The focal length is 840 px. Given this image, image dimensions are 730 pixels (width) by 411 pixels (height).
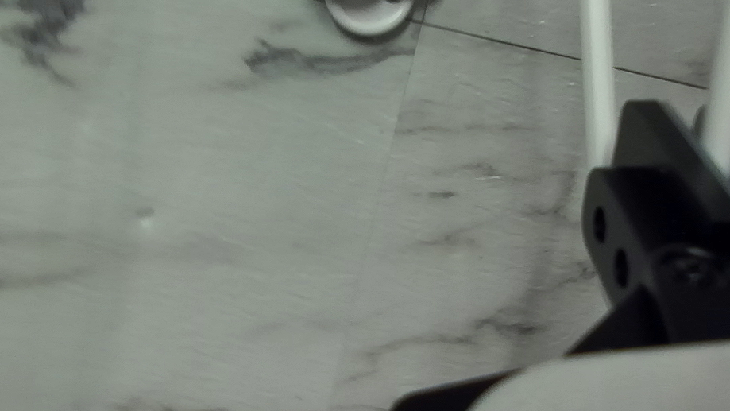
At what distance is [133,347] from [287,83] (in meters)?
0.135

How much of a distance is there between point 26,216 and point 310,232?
0.119 meters

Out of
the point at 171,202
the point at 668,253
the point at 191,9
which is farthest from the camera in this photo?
the point at 171,202

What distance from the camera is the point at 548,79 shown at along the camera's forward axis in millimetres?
375

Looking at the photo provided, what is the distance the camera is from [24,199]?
1.111ft

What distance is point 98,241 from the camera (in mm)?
352

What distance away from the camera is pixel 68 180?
0.340 m

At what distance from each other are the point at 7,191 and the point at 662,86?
11.41 inches

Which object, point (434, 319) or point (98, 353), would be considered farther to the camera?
point (434, 319)

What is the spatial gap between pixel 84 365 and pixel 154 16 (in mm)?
155

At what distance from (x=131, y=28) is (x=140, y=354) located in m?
0.143

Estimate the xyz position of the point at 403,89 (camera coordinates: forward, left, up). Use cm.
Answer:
(36.1, -1.6, 5.0)

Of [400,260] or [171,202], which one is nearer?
[171,202]

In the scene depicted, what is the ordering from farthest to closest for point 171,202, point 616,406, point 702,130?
1. point 171,202
2. point 702,130
3. point 616,406

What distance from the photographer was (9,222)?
13.39 inches

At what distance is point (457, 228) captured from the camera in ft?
1.275

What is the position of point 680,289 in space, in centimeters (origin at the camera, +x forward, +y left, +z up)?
(11.0, -4.0, -1.1)

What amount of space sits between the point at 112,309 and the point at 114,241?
0.104ft

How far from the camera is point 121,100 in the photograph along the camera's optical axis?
1.099ft

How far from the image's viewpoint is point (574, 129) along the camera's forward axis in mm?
387

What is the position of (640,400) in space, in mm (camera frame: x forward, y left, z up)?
(75, -24, -17)

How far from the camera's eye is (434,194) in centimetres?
38.1

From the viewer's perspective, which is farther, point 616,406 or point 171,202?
point 171,202
